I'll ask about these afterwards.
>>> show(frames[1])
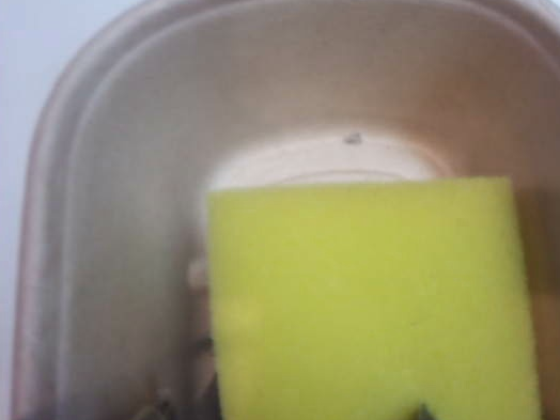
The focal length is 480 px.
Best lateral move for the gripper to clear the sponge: left.
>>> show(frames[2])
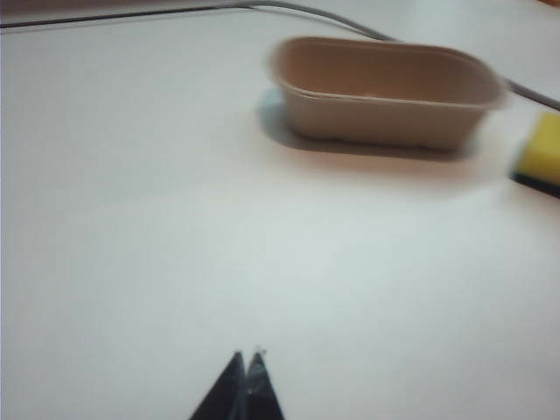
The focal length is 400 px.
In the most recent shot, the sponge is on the right.
